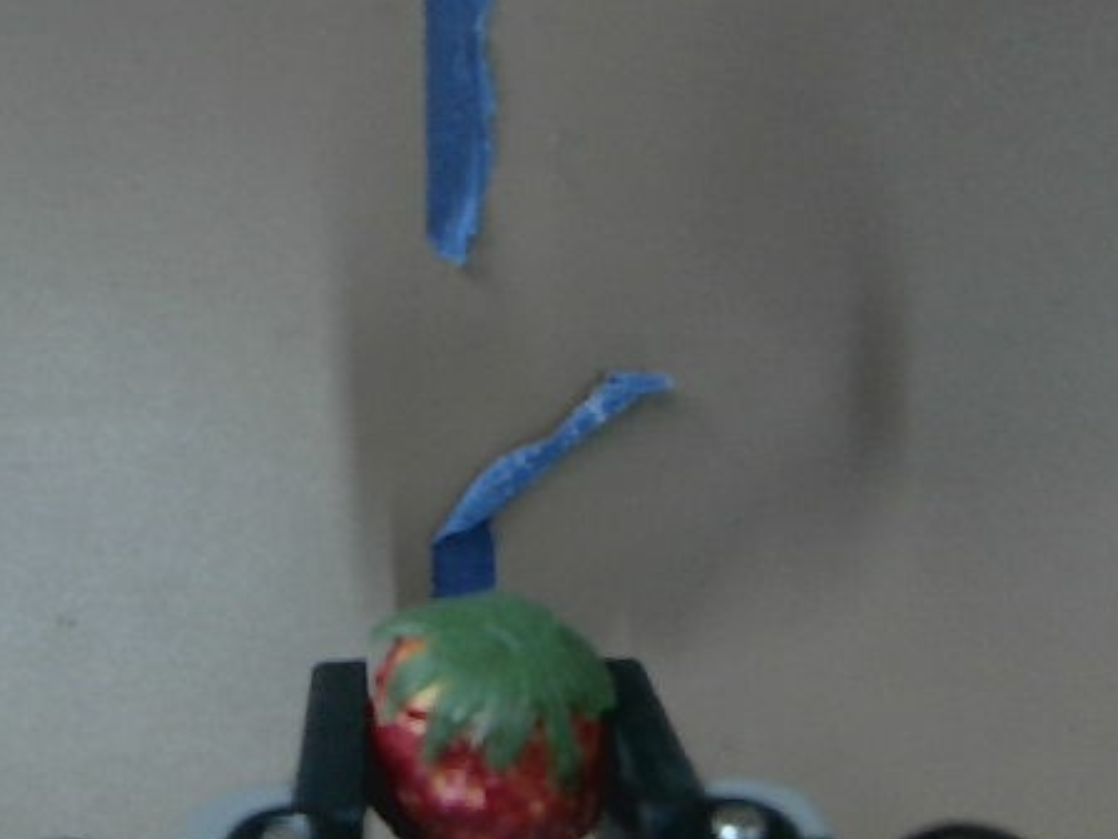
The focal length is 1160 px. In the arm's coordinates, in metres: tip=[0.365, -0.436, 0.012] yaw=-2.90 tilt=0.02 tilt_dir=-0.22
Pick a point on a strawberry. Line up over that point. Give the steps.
Strawberry: at (489, 700)
Spot straight below the gripper: (477, 734)
Error right in the picture ≈ 0.001 m
Error up in the picture ≈ 0.017 m
Picture right, in the arm's axes = (cos(yaw), sin(yaw)) = (cos(-2.90), sin(-2.90)) = (-0.971, -0.239)
Picture up, in the arm's axes = (-sin(yaw), cos(yaw)) = (0.239, -0.971)
Move = error right × picture right + error up × picture up = 0.001 × (-0.971, -0.239) + 0.017 × (0.239, -0.971) = (0.003, -0.017) m
Target = tip + move = (0.365, -0.436) + (0.003, -0.017) = (0.368, -0.453) m
Length of the move = √(0.003² + (-0.017)²) = 0.017 m
Lined up already (within 0.02 m)? 0.017 < 0.02, so yes
